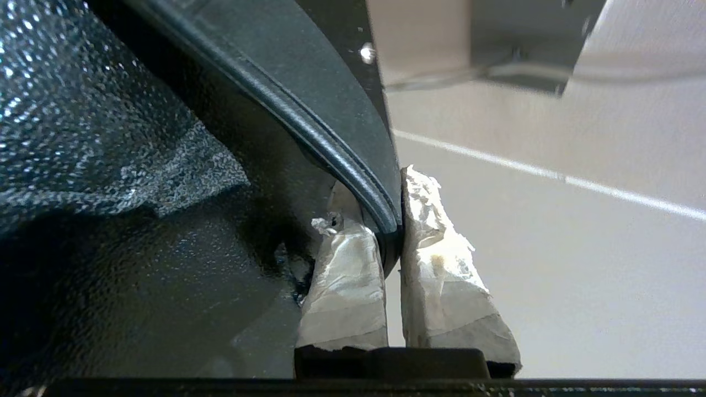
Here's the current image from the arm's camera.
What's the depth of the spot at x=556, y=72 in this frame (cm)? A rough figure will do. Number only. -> 32
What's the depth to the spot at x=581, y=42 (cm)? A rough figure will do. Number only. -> 28
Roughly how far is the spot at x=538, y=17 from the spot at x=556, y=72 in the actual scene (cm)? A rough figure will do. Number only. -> 7
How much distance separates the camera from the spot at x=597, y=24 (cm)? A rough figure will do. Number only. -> 26
